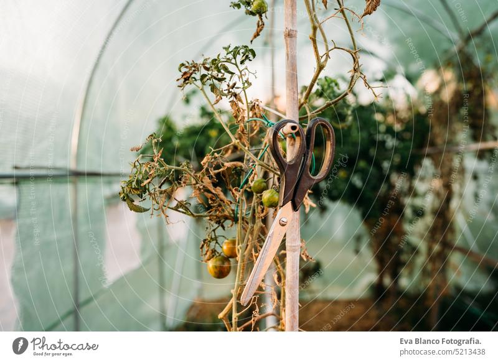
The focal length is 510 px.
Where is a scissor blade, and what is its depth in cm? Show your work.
Position in the image: (267, 252)
Edges: (243, 304), (290, 203)
Apparent size = sqrt((290 - 243)^2 + (304 - 203)^2) = 111 px
Real size: about 11.7 cm
Depth = focal length * real size / apparent size = 510 * 11.7 / 111 = 53.8 cm
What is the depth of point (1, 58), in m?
0.787
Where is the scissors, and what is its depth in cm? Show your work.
Position in the image: (291, 191)
Edges: (244, 305), (315, 118)
Apparent size = sqrt((315 - 244)^2 + (305 - 118)^2) = 200 px
Real size: about 21.0 cm
Depth = focal length * real size / apparent size = 510 * 21.0 / 200 = 53.5 cm
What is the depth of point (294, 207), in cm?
54.7
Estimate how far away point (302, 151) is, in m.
0.534
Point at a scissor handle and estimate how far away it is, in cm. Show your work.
Position in the image: (325, 164)
Edges: (297, 209), (327, 120)
Apparent size = sqrt((327 - 297)^2 + (209 - 120)^2) = 94 px
Real size: about 9.9 cm
Depth = focal length * real size / apparent size = 510 * 9.9 / 94 = 53.7 cm
